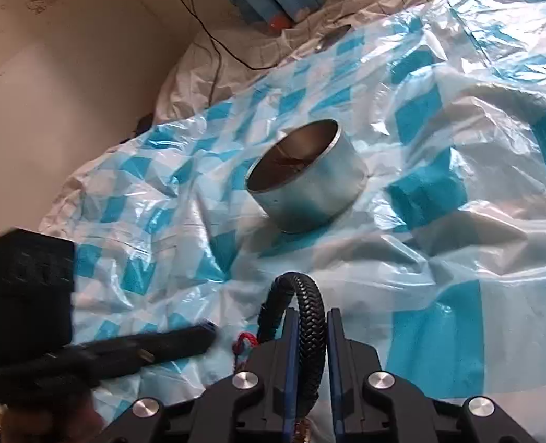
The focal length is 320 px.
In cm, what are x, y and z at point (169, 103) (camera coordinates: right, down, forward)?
(-28.0, -31.3, 78.4)

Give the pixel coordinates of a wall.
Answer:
(24, 74)

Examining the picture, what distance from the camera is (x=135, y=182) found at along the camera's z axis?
56.1 cm

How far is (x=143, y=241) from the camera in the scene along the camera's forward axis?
493 mm

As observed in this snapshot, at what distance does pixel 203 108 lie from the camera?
0.798m

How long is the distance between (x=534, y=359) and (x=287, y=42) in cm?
85.7

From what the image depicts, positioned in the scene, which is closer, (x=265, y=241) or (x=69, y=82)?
(x=265, y=241)

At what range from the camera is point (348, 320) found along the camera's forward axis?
17.3 cm

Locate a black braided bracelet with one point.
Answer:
(309, 309)

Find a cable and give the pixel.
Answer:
(217, 43)

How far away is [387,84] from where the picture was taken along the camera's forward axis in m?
0.324

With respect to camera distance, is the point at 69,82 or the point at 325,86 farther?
the point at 69,82

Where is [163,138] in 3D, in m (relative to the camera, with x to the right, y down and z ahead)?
(-0.239, -0.179, 0.653)

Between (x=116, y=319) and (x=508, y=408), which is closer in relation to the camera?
(x=508, y=408)

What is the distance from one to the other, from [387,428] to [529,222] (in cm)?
12.9

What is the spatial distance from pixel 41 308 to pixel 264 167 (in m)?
0.229

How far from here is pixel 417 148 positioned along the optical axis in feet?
0.769

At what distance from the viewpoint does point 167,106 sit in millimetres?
784

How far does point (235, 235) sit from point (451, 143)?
21.4 cm

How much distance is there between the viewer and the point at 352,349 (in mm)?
92
